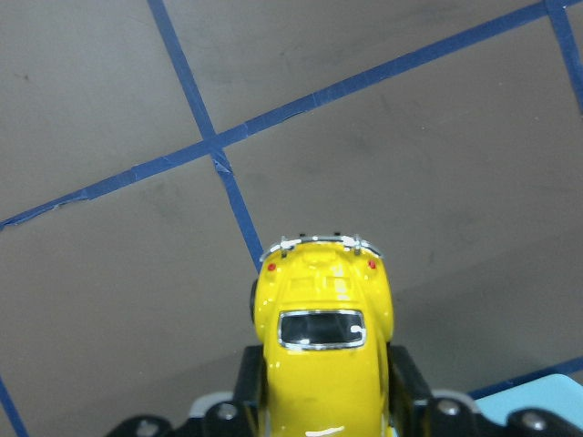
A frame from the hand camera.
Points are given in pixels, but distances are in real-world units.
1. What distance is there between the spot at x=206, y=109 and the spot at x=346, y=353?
about 0.220 metres
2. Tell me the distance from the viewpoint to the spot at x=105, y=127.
about 0.305 metres
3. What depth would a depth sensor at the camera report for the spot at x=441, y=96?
about 0.280 metres
